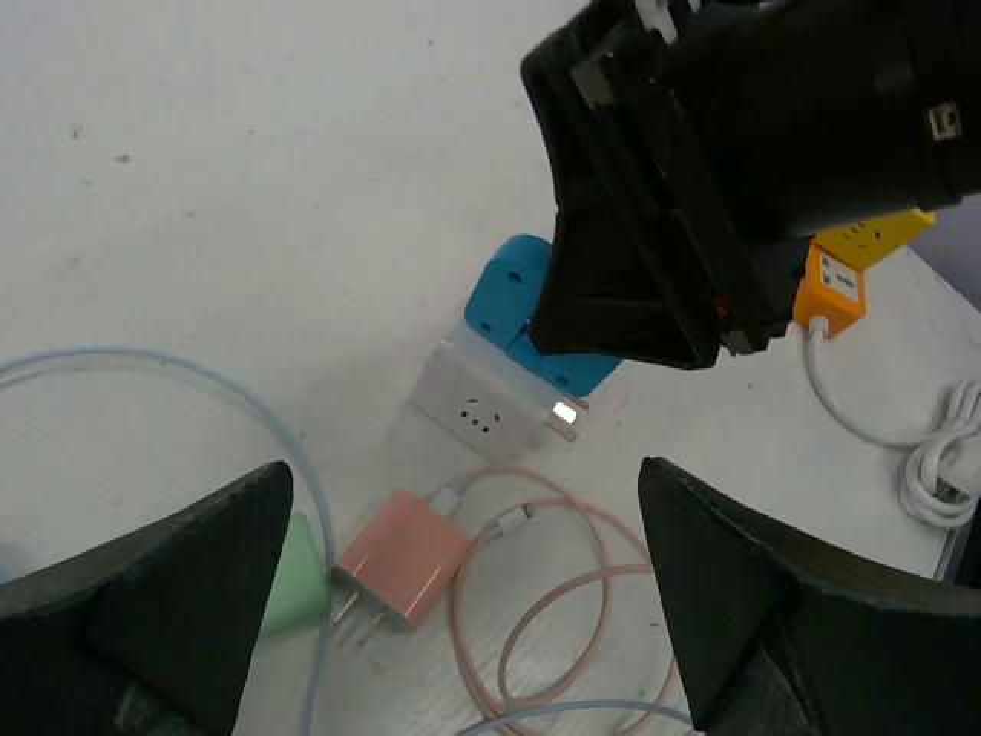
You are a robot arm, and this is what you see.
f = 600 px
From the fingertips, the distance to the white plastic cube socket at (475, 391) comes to 11.8 centimeters.
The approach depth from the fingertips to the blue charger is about 9.9 centimeters.
